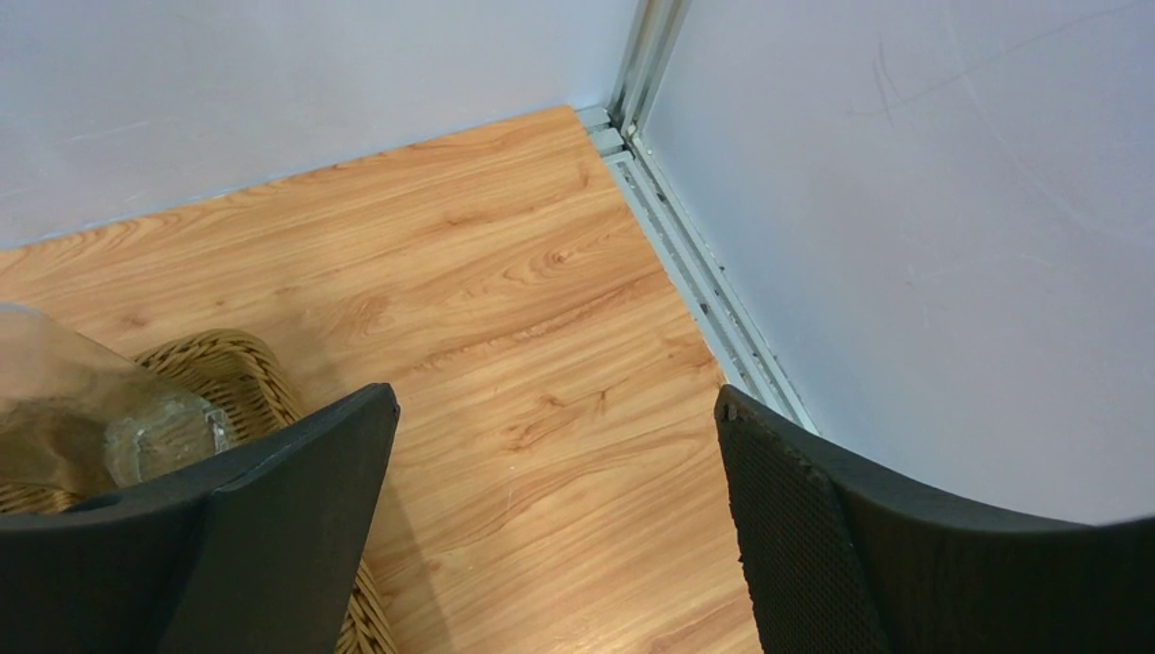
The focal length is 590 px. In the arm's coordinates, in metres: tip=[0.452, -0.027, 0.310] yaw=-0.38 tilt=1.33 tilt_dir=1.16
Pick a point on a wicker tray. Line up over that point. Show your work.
Wicker tray: pixel (218, 361)
Spot straight below the gripper: (510, 536)
Gap right in the picture ≈ -0.195 m
Gap up in the picture ≈ 0.098 m
Picture right, in the arm's axes = (cos(yaw), sin(yaw)) = (cos(-0.38), sin(-0.38)) = (0.929, -0.371)
Picture up, in the arm's axes = (-sin(yaw), cos(yaw)) = (0.371, 0.929)
Move = gap right × picture right + gap up × picture up = -0.195 × (0.929, -0.371) + 0.098 × (0.371, 0.929) = (-0.145, 0.163) m
Goal = tip + move = (0.452, -0.027) + (-0.145, 0.163) = (0.307, 0.136) m
Length of the move = √((-0.145)² + 0.163²) = 0.218 m
Lined up before moving (within 0.02 m)? 0.218 ≥ 0.02, so no
